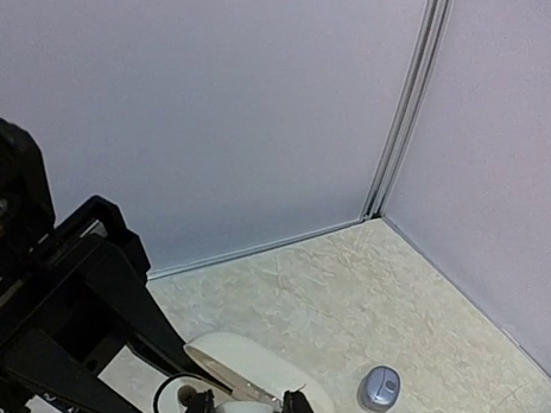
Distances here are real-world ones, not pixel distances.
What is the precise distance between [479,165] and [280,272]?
37.8 cm

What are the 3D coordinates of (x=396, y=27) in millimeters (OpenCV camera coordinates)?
(203, -292, 605)

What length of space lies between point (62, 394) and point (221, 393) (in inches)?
2.17

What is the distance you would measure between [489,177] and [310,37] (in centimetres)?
36.8

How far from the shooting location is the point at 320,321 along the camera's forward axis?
56.7 cm

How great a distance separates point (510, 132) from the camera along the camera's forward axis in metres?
0.56

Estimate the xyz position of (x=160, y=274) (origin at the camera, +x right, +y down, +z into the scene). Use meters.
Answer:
(-0.172, 0.104, 0.588)

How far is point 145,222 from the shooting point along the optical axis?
1.842ft

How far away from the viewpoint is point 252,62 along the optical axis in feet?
1.67

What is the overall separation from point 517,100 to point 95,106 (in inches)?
23.54

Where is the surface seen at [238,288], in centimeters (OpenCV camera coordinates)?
(-5.5, 12.2, 59.0)

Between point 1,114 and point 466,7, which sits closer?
point 1,114

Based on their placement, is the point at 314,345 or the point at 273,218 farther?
the point at 273,218

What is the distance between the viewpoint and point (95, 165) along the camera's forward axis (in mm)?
467

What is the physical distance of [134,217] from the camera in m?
0.55

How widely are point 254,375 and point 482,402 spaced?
522 millimetres

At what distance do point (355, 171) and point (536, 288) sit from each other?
39.5cm

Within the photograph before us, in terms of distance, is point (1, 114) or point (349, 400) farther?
point (349, 400)

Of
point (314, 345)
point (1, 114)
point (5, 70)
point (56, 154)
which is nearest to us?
point (5, 70)

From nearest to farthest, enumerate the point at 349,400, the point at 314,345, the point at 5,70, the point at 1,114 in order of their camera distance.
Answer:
the point at 5,70
the point at 1,114
the point at 349,400
the point at 314,345

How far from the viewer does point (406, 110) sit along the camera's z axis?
716 mm

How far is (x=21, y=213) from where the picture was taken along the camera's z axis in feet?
0.32

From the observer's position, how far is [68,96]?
1.311 ft
